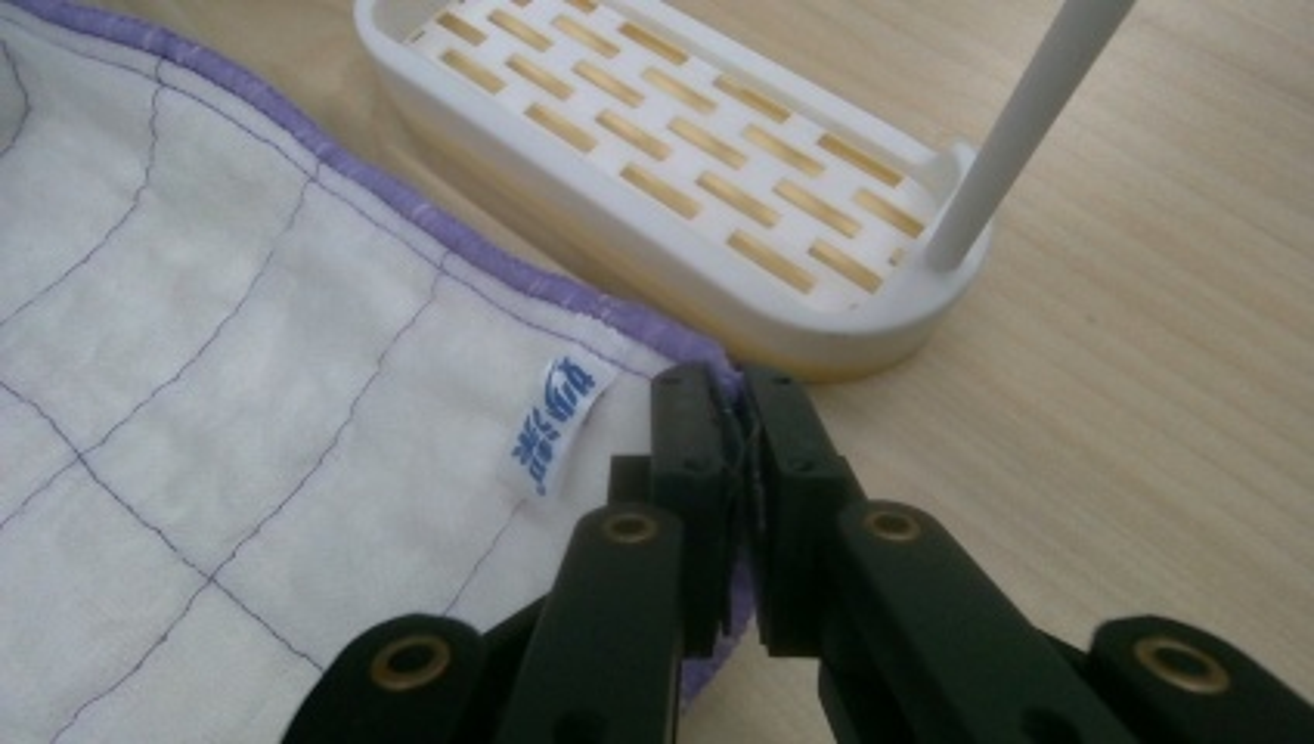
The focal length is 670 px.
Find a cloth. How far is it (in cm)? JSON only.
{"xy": [286, 354], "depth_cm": 15.0}
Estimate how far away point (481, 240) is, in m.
0.15
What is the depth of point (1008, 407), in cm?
14.6
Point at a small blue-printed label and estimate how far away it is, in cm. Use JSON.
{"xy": [577, 379], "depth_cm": 12.1}
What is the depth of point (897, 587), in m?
0.06
